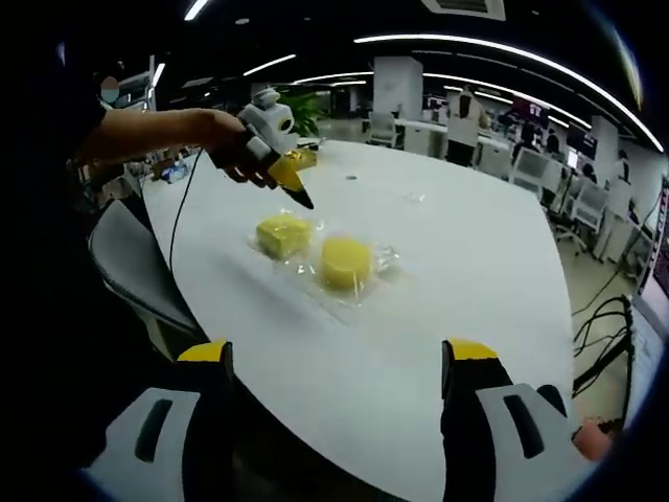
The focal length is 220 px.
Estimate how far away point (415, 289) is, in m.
0.32
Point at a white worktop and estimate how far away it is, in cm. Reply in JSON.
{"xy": [460, 272], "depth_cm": 34.4}
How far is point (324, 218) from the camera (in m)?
0.50
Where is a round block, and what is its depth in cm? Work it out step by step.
Location: (346, 261)
Endpoints: (320, 260), (372, 269)
Size in the image = √((372 − 320)² + (269 − 260)²) = 53 px
Physical size ≈ 7.9 cm
Distance from the camera = focal length × physical size / size in the image = 220 × 7.9 / 53 = 32.8 cm
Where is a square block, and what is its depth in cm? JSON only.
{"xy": [282, 234], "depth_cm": 37.7}
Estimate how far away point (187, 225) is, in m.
0.51
